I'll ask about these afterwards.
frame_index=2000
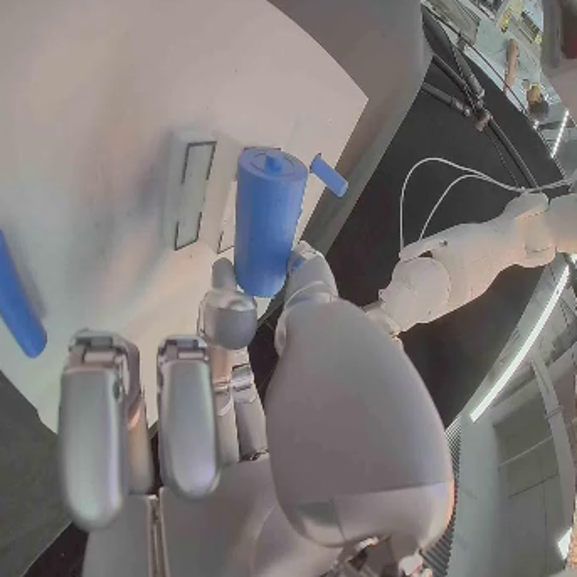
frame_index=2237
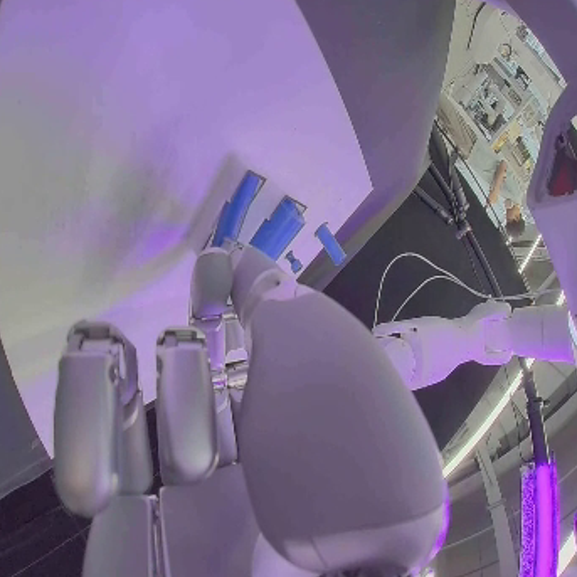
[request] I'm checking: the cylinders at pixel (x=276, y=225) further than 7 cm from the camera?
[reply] Yep
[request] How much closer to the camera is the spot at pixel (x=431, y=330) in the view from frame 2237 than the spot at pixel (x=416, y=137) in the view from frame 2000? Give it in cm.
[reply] 19.7 cm
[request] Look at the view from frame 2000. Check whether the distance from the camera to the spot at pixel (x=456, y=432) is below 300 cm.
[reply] Yep
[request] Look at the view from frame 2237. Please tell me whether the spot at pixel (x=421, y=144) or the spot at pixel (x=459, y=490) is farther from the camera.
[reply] The spot at pixel (x=459, y=490)
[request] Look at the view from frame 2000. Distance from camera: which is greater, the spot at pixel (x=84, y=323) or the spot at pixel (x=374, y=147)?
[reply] The spot at pixel (x=374, y=147)
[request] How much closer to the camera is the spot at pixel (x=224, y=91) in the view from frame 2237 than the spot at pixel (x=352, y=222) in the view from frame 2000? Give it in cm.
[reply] 68.3 cm
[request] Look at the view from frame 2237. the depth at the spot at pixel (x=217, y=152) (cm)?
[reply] 10.8 cm
